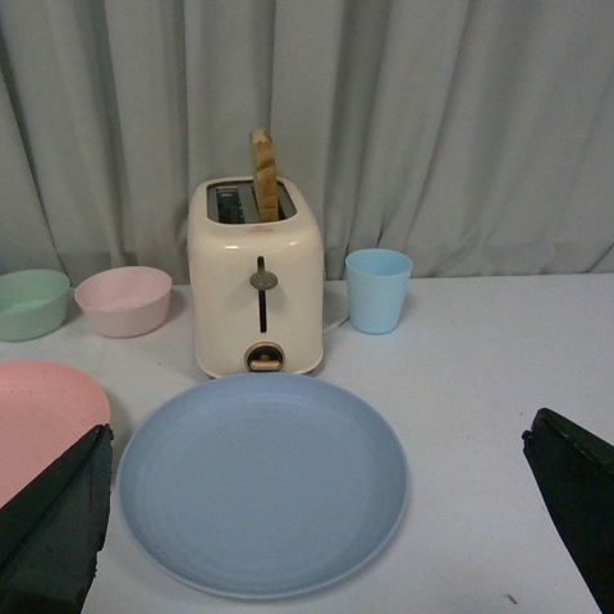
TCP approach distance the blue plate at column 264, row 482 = 8.3 in
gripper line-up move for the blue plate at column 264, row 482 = 0.1 in to the left / 10.0 in down
